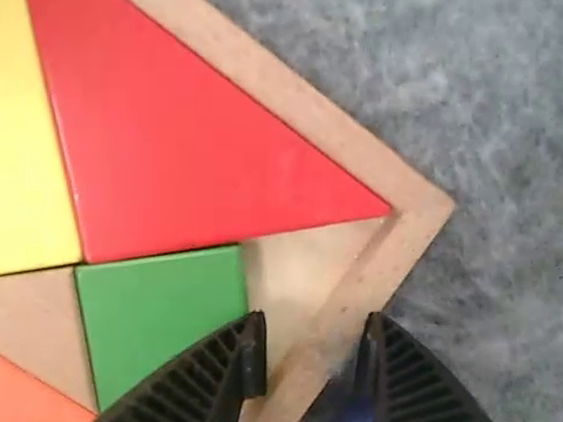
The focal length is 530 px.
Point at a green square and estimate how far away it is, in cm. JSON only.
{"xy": [158, 317], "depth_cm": 12.0}
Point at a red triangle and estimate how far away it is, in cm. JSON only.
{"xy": [182, 141], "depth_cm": 11.5}
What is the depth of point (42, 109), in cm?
10.9
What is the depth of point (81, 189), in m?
0.112
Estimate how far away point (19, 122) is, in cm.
10.9
